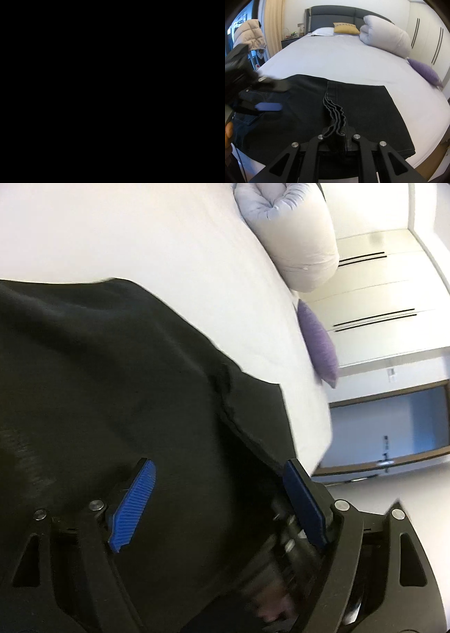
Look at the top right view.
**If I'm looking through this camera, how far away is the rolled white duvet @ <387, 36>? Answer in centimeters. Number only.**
60.9

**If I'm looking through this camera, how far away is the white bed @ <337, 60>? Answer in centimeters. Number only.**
43.1

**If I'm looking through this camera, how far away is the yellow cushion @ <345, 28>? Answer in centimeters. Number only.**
100.3

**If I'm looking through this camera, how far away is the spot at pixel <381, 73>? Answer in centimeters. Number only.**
38.8

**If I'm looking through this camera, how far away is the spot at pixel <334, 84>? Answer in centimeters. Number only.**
25.8

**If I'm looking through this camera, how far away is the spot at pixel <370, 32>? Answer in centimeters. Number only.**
64.8

